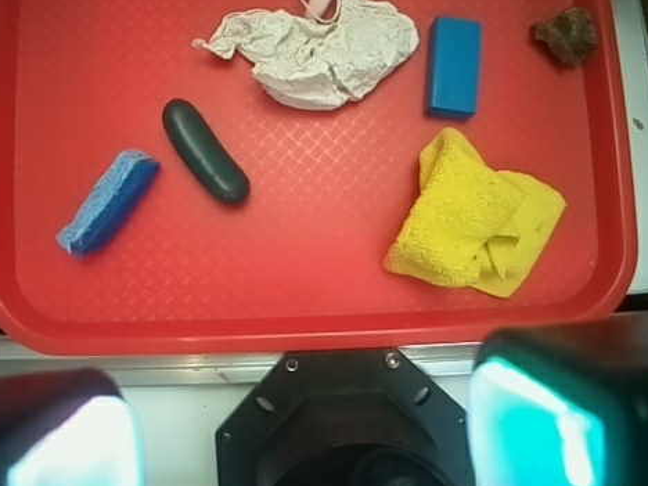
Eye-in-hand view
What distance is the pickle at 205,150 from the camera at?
10.6 in, roughly.

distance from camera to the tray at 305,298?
About 11.3 in.

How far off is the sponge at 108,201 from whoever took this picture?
Close to 10.1 in.

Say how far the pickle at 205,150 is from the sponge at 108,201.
It's about 2.5 in.

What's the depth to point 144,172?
Approximately 10.5 in.

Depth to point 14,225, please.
It's roughly 11.0 in from the lens.

